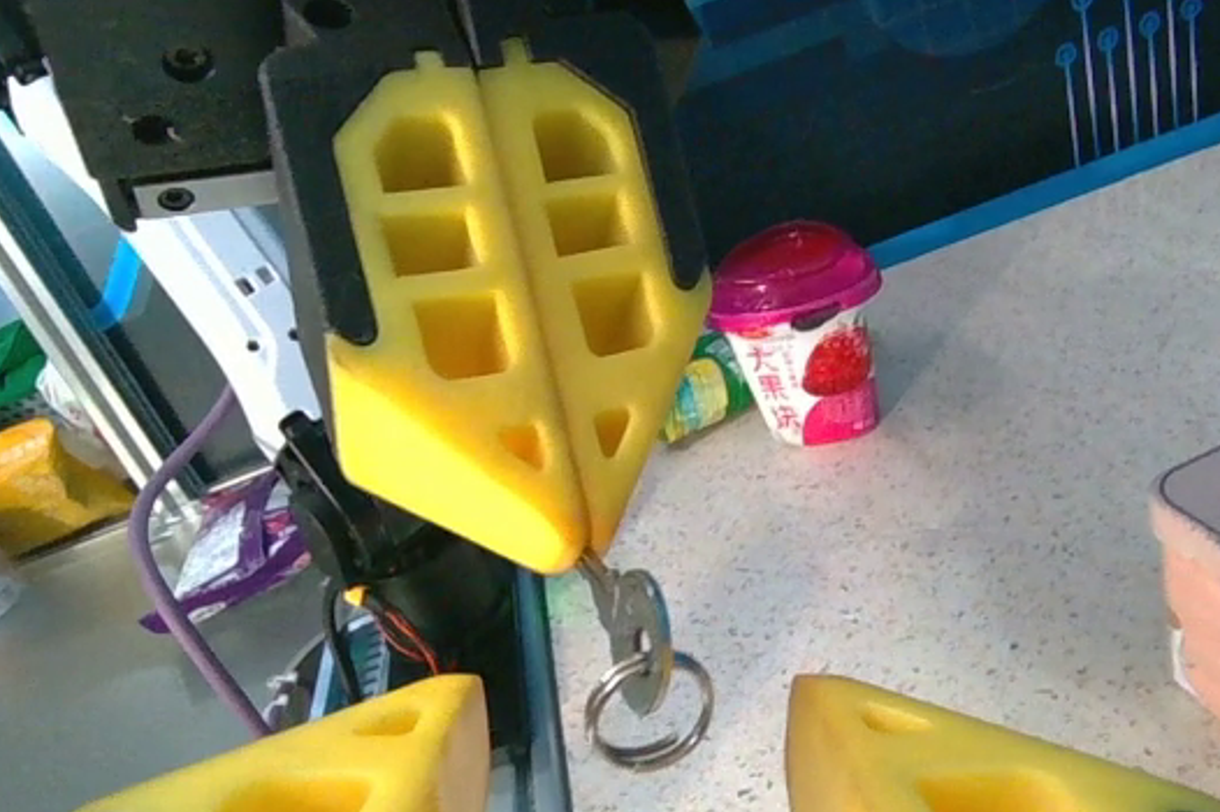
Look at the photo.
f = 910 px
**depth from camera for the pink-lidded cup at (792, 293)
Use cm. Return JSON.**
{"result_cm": 48.2}

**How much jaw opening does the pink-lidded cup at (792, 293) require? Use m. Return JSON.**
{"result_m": 0.079}

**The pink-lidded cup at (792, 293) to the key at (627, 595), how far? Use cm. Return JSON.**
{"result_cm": 38.5}

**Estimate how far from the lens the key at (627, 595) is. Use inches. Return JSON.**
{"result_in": 4.5}

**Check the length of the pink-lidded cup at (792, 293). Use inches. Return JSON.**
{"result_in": 5.1}

